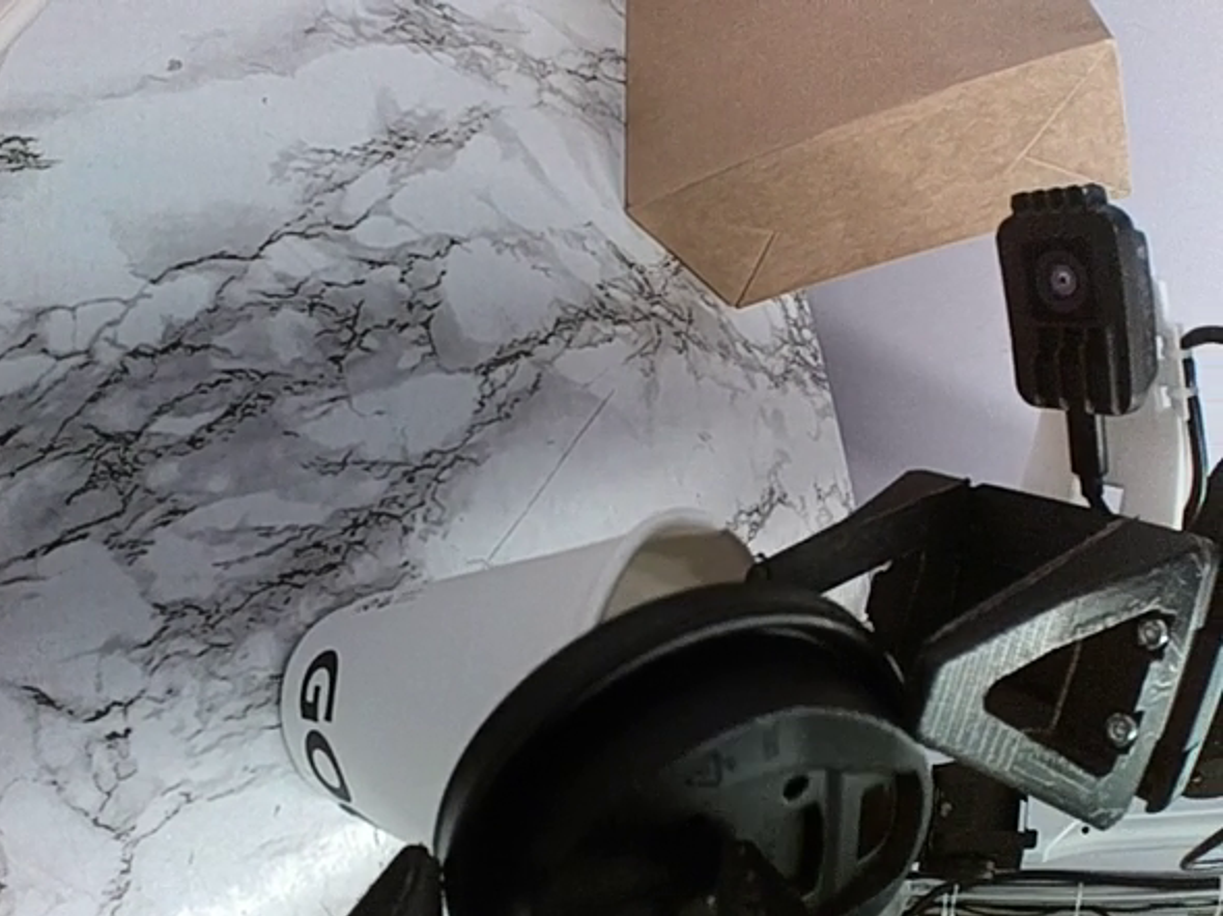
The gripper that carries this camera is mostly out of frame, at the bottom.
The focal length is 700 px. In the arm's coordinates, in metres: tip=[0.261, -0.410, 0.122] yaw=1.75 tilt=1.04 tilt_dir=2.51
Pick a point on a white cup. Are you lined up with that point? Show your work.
White cup: at (390, 684)
Spot straight below the gripper: (579, 875)
Gap right in the picture ≈ 0.006 m, after correcting for the viewing angle (in raw pixels, the point is left of the landing spot)
Gap up in the picture ≈ 0.026 m
Picture right, in the arm's axes = (cos(yaw), sin(yaw)) = (cos(1.75), sin(1.75)) = (-0.178, 0.984)
Picture up, in the arm's axes = (-sin(yaw), cos(yaw)) = (-0.984, -0.178)
Move = gap right × picture right + gap up × picture up = 0.006 × (-0.178, 0.984) + 0.026 × (-0.984, -0.178) = (-0.027, 0.001) m
Goal = tip + move = (0.261, -0.410) + (-0.027, 0.001) = (0.234, -0.409) m
Length of the move = √((-0.027)² + 0.001²) = 0.027 m
Lined up (within 0.02 m)? 0.027 ≥ 0.02, so no
